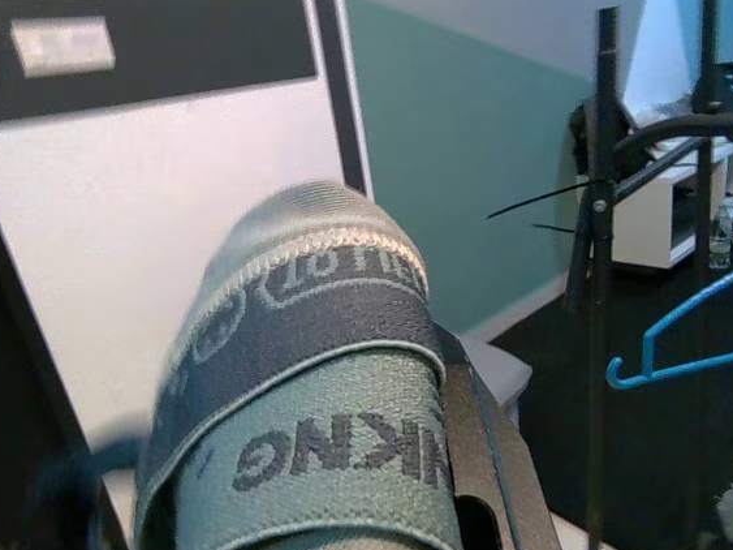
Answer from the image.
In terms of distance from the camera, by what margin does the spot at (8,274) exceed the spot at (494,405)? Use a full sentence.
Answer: How much farther the spot at (8,274) is than the spot at (494,405) from the camera: 31.8 inches.
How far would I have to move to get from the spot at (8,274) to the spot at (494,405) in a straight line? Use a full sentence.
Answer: As the crow flies, the spot at (8,274) to the spot at (494,405) is 40.4 inches.
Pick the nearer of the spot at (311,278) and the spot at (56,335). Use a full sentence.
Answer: Of the spot at (311,278) and the spot at (56,335), the shallower in depth is the spot at (311,278).
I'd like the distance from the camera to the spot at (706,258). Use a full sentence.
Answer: Judging by eye, the spot at (706,258) is 34.9 inches from the camera.
